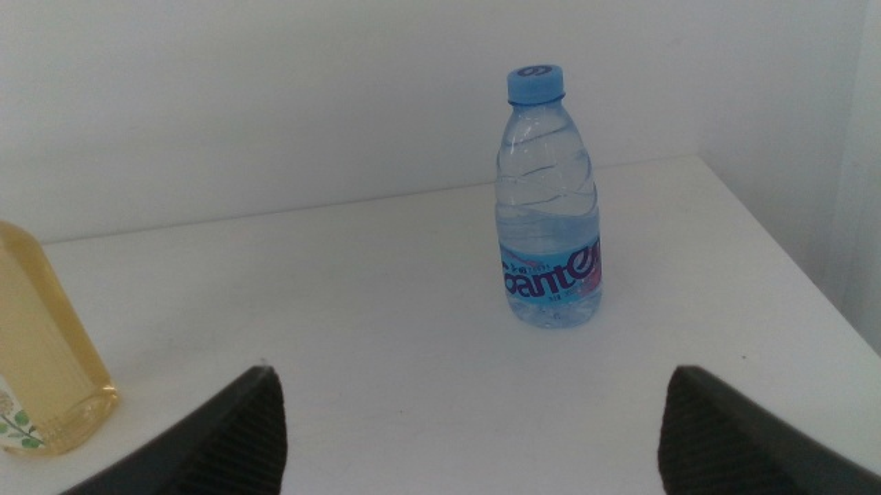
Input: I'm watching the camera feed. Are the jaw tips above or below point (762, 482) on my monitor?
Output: In the photo, the jaw tips are above point (762, 482).
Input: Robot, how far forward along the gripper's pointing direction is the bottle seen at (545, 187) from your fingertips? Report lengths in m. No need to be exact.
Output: About 0.26 meters.
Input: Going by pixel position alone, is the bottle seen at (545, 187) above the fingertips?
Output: Yes.
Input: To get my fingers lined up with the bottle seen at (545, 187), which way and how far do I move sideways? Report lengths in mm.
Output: Should be 56 millimeters to the right.
